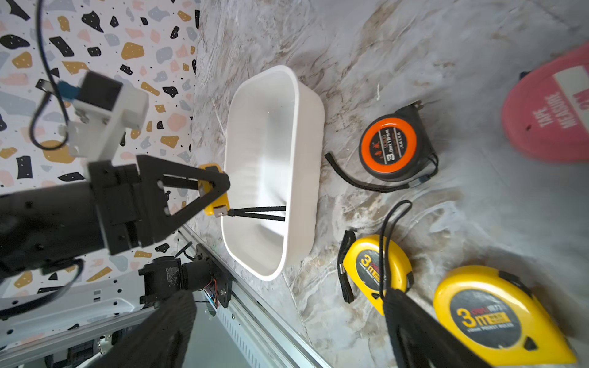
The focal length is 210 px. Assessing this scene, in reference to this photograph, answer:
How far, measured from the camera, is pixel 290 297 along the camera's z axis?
311 mm

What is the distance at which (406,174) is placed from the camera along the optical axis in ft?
0.556

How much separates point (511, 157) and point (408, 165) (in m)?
0.066

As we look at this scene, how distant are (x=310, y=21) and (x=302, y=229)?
0.895 feet

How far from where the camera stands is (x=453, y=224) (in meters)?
0.171

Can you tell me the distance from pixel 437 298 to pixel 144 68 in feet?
2.716

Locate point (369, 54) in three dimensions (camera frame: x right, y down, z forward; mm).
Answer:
(88, -132, 229)

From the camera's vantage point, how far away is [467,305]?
0.143 meters

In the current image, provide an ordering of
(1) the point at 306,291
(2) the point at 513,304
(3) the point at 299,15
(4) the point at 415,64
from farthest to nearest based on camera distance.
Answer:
(3) the point at 299,15 > (1) the point at 306,291 > (4) the point at 415,64 > (2) the point at 513,304

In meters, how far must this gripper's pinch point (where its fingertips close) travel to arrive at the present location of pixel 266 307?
0.302

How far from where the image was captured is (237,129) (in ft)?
1.123

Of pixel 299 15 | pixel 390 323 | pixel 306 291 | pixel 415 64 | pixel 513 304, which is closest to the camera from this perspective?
pixel 390 323

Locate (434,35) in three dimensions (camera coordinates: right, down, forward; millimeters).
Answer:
(129, -122, 184)

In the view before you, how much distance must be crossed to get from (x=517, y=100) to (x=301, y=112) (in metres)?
0.161

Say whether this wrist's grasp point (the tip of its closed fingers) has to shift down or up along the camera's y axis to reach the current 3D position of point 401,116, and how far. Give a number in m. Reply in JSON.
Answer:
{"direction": "up", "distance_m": 0.101}

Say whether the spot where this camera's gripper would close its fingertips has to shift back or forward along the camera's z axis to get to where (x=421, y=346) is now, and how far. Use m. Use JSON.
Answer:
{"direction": "back", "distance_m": 0.023}

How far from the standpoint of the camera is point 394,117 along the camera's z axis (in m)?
0.173

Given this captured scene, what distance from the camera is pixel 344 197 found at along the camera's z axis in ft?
0.811

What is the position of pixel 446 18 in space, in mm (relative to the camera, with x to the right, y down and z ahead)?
(135, -132, 178)

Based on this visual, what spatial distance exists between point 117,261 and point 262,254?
61.4 cm

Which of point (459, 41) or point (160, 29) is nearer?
point (459, 41)

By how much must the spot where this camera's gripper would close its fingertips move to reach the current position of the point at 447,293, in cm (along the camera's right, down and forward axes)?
(11.4, 2.4, 5.5)

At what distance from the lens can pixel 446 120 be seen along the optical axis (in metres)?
0.176

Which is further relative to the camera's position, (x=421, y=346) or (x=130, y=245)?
(x=130, y=245)

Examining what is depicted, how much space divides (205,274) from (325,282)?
1.104 feet

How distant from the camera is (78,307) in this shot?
33.1 centimetres

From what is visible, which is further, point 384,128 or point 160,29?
point 160,29
